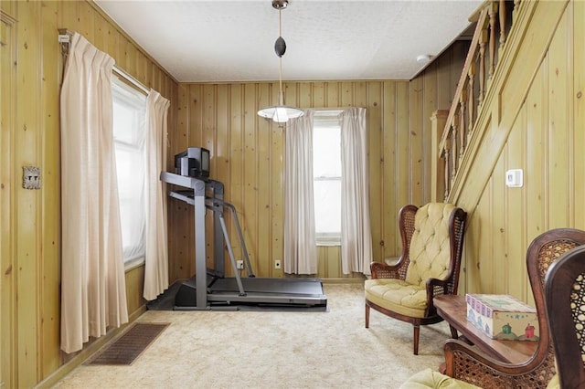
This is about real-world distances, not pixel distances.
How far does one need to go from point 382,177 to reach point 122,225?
3.11 m

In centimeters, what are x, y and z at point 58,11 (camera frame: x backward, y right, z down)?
(-214, -160, -125)

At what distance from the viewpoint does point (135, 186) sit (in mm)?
3188

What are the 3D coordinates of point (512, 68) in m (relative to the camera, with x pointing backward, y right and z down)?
(-2.06, 1.45, -0.84)

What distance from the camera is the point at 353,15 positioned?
2604 mm

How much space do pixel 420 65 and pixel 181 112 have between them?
308cm

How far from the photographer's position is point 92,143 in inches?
90.1

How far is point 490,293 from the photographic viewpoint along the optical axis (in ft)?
7.45

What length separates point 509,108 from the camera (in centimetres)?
208

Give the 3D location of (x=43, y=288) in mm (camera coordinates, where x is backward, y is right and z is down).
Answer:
(-2006, -1599, 601)

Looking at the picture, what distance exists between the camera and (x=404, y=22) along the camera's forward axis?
2691 millimetres

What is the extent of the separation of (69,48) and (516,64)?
301cm

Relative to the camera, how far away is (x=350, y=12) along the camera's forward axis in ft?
8.42

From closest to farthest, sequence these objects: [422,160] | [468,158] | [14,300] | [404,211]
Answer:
[14,300], [468,158], [404,211], [422,160]

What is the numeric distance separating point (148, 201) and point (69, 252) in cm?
113

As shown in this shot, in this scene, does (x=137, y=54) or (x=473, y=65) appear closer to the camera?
(x=473, y=65)

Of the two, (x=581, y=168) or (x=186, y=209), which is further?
(x=186, y=209)

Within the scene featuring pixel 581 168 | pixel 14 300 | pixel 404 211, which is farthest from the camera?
pixel 404 211

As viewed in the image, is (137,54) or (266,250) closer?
(137,54)

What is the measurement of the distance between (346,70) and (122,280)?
3.28m

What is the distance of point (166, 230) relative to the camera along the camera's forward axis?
146 inches

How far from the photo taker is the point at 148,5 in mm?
2469

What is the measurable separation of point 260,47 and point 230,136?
4.54 feet
